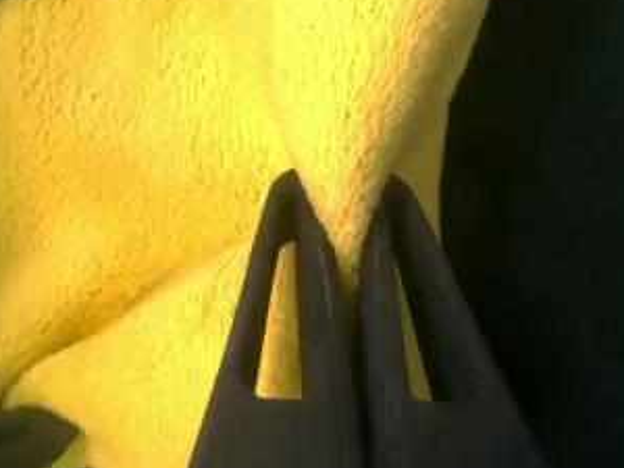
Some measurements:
What's the depth of the yellow towel at x=140, y=148 in this frame? (in mm)
=> 145 mm
In this picture, how far from the camera is the spot at x=177, y=148? (in mm)
=> 142 mm
In this picture, how far from the camera is the spot at x=616, y=44? (in mm)
=> 135 mm
How far is the spot at x=450, y=206 from where the picture was taken? (in mm)
=> 143 mm
Straight-line distance, the yellow towel at x=140, y=148 to the spot at x=211, y=281? (in mm)
=> 34 mm
In this photo, does the spot at x=504, y=279 lie less than 200 mm from the point the shot was taken from?
=> Yes
Judge whether the spot at x=543, y=102 lies more than 90 mm away from the camera.
=> Yes
Along the viewing direction, how far away is the spot at x=211, y=281? (in mm)
=> 136 mm
